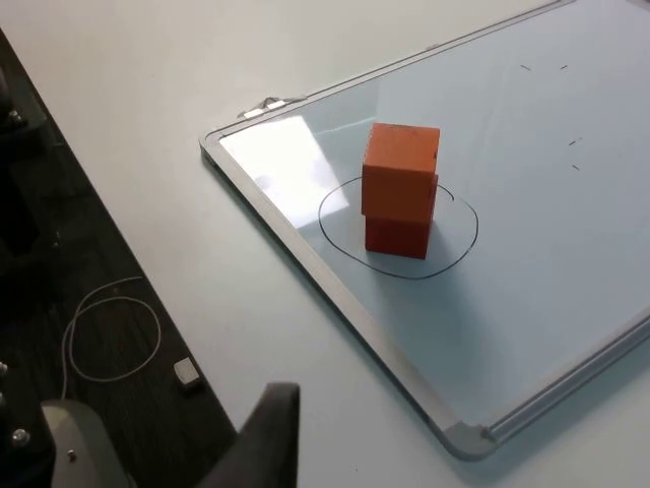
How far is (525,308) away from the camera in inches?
18.47

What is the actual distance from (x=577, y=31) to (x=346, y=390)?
0.555 m

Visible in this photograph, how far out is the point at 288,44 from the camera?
28.81 inches

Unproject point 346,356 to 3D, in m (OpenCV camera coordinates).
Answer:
(0.016, 0.068, 0.447)

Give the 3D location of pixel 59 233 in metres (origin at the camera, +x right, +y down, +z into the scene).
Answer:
(-0.700, -0.075, 1.651)

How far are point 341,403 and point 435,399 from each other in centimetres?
6.3

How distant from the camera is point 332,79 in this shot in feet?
2.236

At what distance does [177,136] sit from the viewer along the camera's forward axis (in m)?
0.616

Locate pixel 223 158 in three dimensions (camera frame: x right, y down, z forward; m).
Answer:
(-0.094, -0.098, 0.585)

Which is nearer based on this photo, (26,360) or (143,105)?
(143,105)

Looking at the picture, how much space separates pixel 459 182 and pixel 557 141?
0.117 m

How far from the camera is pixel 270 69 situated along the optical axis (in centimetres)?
69.6

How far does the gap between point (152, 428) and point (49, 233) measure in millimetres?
675

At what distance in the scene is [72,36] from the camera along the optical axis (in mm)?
744

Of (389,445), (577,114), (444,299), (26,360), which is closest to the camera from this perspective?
(389,445)

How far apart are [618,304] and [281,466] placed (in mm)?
448

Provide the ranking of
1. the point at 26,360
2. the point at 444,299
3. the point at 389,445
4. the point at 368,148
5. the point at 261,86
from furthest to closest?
the point at 26,360
the point at 261,86
the point at 444,299
the point at 368,148
the point at 389,445

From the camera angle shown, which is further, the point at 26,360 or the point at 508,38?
the point at 26,360

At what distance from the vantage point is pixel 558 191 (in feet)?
1.815

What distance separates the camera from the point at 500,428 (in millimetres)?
406

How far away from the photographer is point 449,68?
68.7cm

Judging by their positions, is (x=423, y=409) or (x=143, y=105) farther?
(x=143, y=105)

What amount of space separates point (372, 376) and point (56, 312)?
1.237m
